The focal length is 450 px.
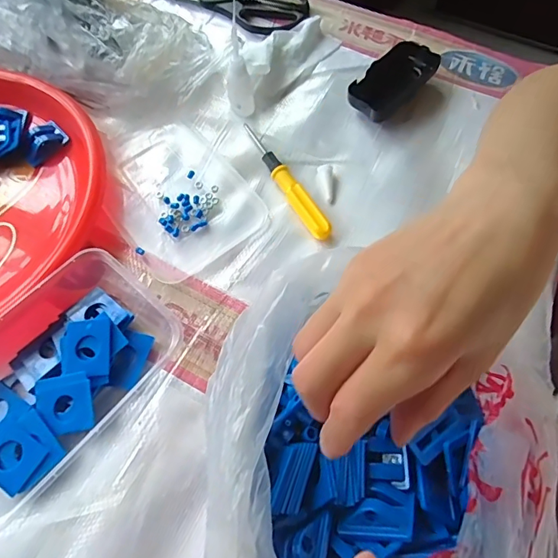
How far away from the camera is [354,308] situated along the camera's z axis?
0.655 feet

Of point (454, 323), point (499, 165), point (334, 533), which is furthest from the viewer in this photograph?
point (334, 533)

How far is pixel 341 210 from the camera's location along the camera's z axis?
16.33 inches

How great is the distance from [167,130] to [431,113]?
0.917 feet

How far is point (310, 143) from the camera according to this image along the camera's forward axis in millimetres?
441

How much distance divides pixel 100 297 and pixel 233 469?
7.56 inches

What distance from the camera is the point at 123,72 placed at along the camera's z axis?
0.422 meters

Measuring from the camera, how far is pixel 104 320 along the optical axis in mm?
347

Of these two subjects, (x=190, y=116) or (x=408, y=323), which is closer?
(x=408, y=323)

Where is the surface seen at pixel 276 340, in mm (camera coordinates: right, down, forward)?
(-1, 33, 261)

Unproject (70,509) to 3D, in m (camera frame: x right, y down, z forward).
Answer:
(-0.137, 0.148, 0.320)

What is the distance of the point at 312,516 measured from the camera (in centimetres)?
30.2

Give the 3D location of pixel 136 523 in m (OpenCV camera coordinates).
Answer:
(-0.092, 0.154, 0.316)

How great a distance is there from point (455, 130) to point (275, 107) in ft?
0.622

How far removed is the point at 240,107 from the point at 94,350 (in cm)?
26.7

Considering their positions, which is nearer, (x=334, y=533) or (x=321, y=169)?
(x=334, y=533)

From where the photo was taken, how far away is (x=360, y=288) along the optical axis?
20.3cm

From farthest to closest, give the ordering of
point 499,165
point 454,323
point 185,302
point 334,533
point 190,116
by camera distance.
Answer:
point 190,116, point 185,302, point 334,533, point 499,165, point 454,323

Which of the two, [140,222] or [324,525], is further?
[140,222]

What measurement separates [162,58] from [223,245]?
0.720 feet

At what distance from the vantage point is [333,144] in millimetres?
442

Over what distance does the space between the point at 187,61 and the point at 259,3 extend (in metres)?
0.147

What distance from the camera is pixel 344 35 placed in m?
0.506
